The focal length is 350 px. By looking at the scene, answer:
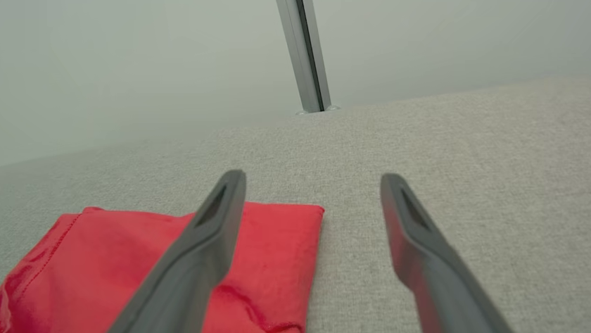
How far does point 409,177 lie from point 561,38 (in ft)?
1.826

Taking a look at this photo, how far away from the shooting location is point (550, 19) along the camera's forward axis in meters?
0.573

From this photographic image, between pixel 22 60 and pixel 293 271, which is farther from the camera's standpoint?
pixel 22 60

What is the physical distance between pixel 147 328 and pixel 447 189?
0.777ft

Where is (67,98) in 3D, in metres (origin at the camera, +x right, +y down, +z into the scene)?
(-0.546, -0.163, 0.844)

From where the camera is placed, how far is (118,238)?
239 mm

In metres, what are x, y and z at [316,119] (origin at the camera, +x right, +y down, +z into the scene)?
(0.027, -0.059, 0.428)

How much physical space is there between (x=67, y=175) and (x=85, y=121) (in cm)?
49.6

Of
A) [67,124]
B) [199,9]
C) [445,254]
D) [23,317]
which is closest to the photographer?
[445,254]

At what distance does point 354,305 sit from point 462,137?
197mm

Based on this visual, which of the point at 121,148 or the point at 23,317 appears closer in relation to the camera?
the point at 23,317

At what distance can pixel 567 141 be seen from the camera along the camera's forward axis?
0.892ft

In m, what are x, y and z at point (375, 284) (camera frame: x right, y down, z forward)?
(0.047, 0.070, 0.201)

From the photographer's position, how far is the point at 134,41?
73.3 cm

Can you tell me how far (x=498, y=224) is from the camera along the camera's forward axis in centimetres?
21.6

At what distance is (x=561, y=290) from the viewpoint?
17.2 cm

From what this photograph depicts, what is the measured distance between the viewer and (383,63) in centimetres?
67.3

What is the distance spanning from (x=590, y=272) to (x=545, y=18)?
587 mm

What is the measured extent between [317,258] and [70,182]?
13.78 inches

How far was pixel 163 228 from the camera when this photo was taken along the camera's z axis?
0.245 m

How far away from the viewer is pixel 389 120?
1.236 feet

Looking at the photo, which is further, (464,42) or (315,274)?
(464,42)

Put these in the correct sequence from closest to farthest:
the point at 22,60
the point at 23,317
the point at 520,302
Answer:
the point at 520,302 < the point at 23,317 < the point at 22,60
